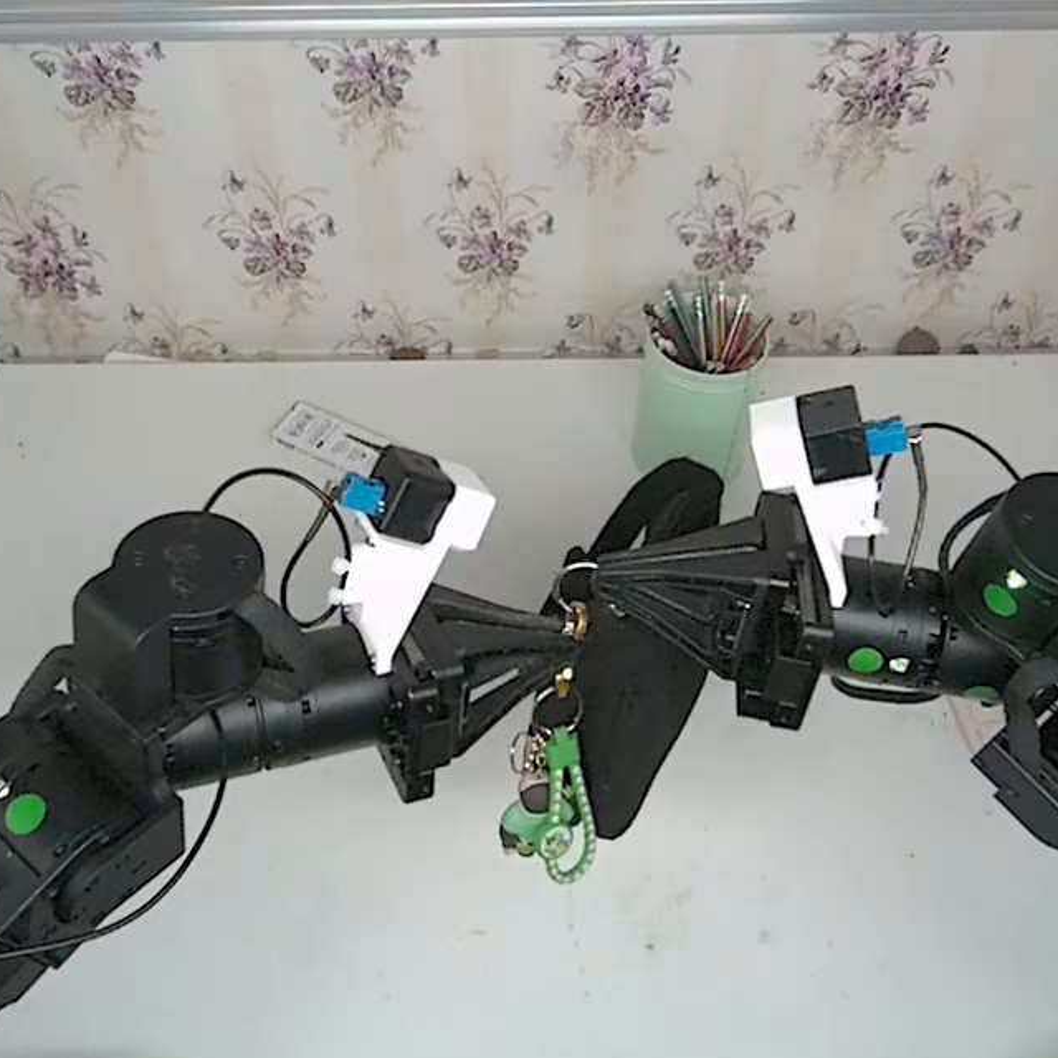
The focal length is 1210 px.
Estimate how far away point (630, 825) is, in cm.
67.9
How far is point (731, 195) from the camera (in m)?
1.145
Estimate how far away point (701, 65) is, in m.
1.047
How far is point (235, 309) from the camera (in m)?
1.233
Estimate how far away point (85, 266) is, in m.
1.190
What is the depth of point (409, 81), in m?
1.055
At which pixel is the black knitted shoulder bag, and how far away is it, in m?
(632, 698), 0.557 m
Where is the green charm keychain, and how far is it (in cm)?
(561, 837), 62.7 cm
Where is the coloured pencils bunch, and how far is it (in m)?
(713, 329), 1.073 m
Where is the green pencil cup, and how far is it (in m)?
(676, 405), 1.055 m
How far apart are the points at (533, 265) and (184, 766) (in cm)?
77.8
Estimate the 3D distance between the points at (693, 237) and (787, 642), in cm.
69.7
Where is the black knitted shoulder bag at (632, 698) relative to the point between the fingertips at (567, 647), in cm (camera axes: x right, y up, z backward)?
2.8, -1.9, 3.4
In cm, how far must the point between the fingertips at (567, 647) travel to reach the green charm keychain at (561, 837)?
11.0
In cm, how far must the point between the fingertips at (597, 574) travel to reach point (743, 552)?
6.9
